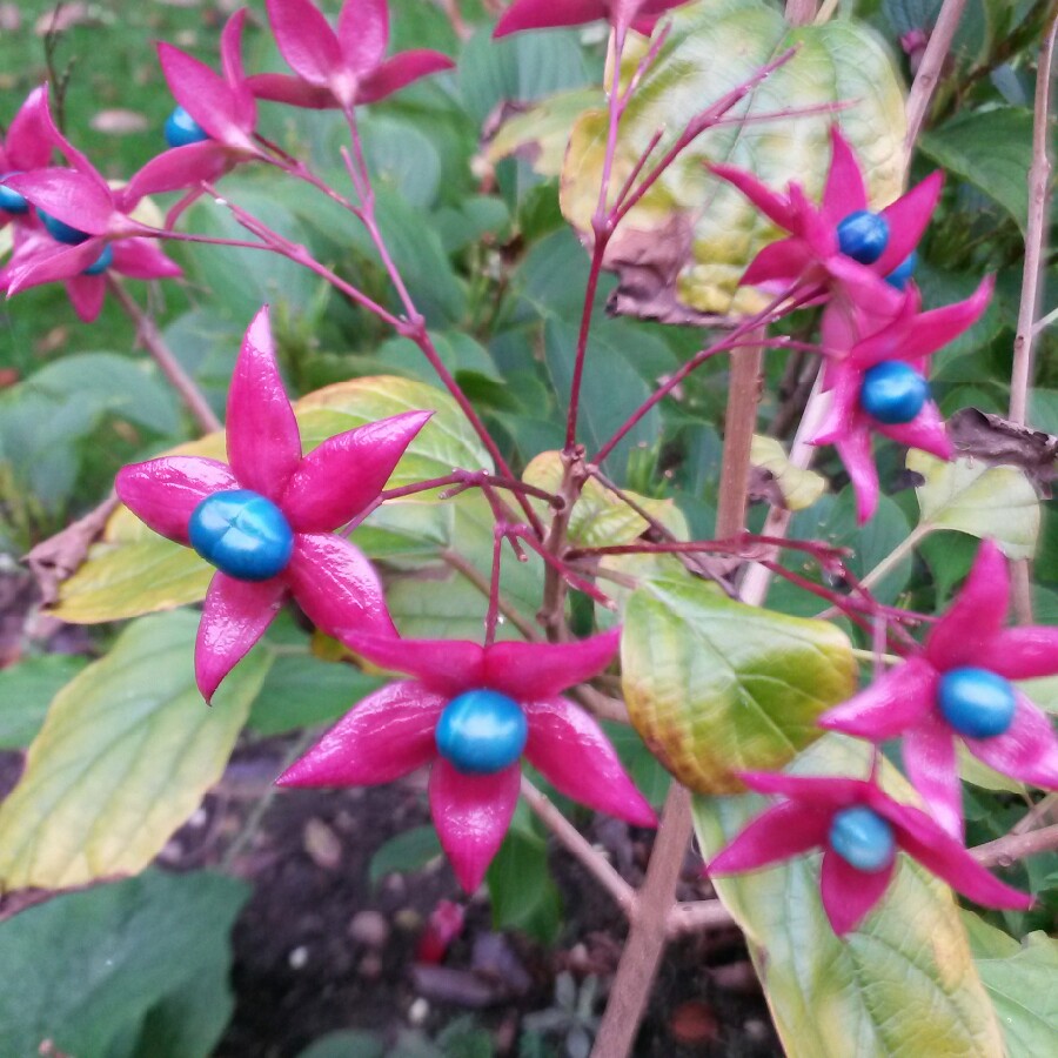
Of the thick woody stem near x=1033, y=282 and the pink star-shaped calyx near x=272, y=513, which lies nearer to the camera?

the pink star-shaped calyx

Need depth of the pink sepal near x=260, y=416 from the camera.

11.0cm

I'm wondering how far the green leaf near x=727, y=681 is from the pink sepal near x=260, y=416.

4.2cm

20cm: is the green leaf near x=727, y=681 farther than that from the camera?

no

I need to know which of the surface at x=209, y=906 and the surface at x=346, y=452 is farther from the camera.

the surface at x=209, y=906

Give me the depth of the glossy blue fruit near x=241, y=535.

10.7cm

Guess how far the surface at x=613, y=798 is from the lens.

10.8cm

